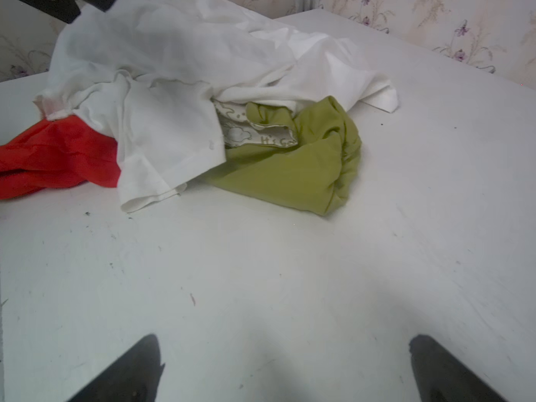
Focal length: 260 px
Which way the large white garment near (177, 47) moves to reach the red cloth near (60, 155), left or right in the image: left.
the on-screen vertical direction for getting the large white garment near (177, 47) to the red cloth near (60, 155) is down
